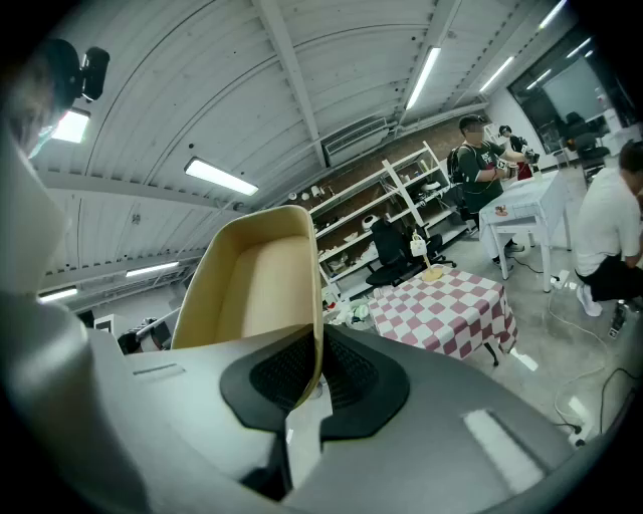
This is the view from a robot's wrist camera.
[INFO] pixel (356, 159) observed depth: 290.2 cm.
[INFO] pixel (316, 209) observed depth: 259.2 cm.
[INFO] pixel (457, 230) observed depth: 232.7 cm.
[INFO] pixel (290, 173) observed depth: 295.3 cm.
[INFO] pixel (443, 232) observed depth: 270.1 cm.
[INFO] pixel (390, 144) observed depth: 279.9 cm.
